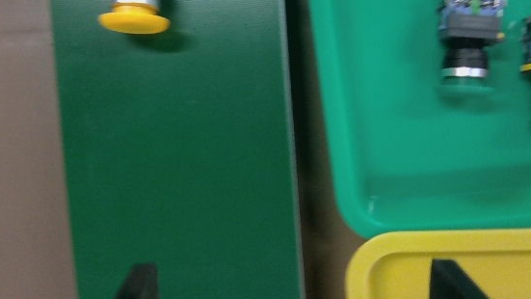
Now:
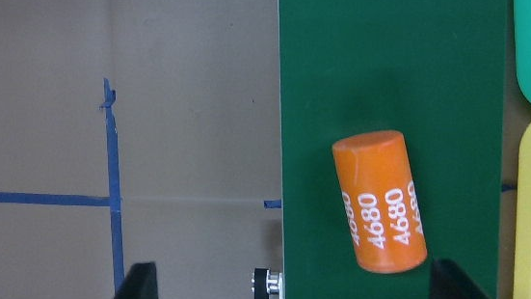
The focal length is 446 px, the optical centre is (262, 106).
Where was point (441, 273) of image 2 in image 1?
on the gripper
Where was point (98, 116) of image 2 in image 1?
out of view
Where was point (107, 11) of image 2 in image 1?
out of view
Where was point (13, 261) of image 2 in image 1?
out of view
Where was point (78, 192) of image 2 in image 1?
out of view
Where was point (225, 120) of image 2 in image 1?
[60, 241]
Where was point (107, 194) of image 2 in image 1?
out of view
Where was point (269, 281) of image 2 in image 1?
out of view
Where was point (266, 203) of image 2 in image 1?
out of view
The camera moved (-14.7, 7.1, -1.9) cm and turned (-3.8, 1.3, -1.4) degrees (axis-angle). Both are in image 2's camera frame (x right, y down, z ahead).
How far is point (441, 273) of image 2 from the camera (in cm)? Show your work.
Same point in image 1: it moves with the camera, so can't triangulate
Estimated depth ≈ 13.7 cm
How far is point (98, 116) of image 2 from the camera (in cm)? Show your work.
Same point in image 1: out of view, so can't triangulate
Estimated depth ≈ 40.5 cm
